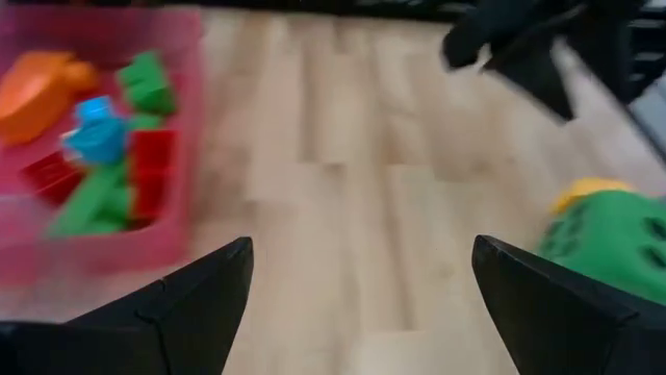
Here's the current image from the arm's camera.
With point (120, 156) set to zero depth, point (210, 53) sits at 15.0 cm.
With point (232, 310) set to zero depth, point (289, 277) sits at 16.7 cm.
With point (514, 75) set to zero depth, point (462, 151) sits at 8.6 cm.
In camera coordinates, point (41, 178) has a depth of 26.0 cm.
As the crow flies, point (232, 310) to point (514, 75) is 27.7 cm.
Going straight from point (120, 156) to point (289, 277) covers 16.1 cm.
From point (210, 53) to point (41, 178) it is 23.0 cm.
